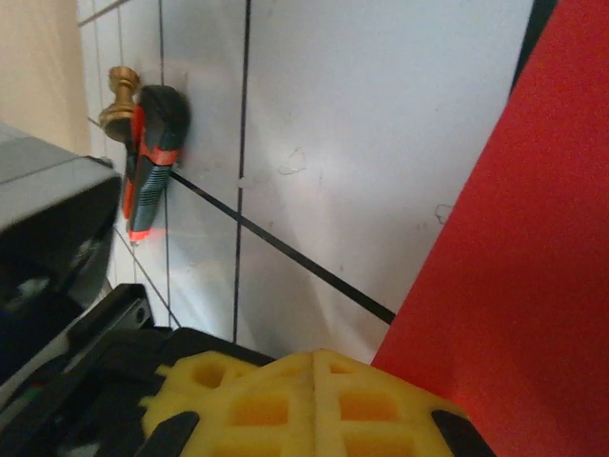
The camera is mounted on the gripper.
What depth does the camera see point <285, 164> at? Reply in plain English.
Approximately 12.3 centimetres.
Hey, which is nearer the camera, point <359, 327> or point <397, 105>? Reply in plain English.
Point <397, 105> sits closer.
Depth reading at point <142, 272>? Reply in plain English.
It's 31.9 centimetres away.
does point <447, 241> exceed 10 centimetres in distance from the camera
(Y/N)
N.
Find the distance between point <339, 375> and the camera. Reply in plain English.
It's about 7.5 centimetres away.
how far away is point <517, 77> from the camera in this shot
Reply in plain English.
Around 6.3 centimetres.
